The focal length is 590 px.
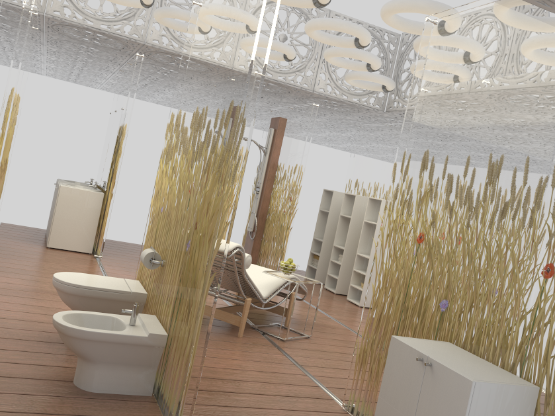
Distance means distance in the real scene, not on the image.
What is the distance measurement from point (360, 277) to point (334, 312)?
122 cm

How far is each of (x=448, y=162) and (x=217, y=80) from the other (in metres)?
1.40

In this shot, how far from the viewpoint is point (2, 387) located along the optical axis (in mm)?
3070

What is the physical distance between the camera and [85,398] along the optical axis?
3174 mm

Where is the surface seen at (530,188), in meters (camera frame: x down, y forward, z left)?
(-0.09, 2.74, -1.18)

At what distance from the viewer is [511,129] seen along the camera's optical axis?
2.92m

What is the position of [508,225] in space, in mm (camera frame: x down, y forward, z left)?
(82, 2821, -1104)

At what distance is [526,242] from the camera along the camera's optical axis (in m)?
2.70

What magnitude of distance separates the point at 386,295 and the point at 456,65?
1430mm

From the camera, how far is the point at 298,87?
840cm

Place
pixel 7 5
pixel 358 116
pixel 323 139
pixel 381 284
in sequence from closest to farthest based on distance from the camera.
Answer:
1. pixel 381 284
2. pixel 7 5
3. pixel 358 116
4. pixel 323 139

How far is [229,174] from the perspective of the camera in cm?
288

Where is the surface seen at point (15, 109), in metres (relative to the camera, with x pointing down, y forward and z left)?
(-0.98, 5.81, 2.62)

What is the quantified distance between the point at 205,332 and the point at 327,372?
193 centimetres

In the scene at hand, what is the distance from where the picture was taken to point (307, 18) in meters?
8.33

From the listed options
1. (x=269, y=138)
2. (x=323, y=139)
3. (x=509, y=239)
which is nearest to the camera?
(x=509, y=239)

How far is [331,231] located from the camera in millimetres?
9173

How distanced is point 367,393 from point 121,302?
171 cm

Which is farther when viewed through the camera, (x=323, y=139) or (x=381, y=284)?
(x=323, y=139)

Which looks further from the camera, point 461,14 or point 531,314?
point 461,14

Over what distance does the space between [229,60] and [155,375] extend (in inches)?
72.9

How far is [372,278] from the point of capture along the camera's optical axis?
3.80 m

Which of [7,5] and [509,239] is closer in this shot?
[509,239]
